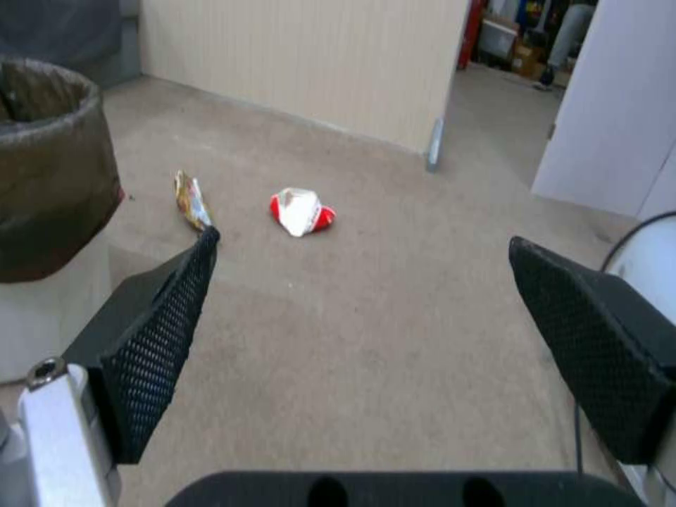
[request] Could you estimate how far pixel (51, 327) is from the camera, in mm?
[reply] Roughly 458 millimetres.
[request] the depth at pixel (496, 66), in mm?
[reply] Roughly 3760 millimetres.
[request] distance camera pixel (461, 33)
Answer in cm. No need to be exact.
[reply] Roughly 121 centimetres.
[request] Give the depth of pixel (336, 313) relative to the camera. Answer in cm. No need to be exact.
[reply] Roughly 65 centimetres.
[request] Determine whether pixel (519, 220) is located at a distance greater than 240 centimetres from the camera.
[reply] No.
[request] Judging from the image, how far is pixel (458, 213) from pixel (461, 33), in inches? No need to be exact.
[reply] Roughly 20 inches.
